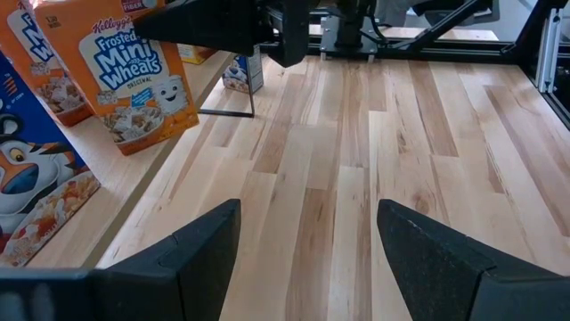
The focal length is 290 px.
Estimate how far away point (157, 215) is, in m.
0.381
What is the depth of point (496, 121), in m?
0.488
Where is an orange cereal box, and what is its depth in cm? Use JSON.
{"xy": [126, 68], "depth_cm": 20.3}
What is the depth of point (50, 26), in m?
0.167
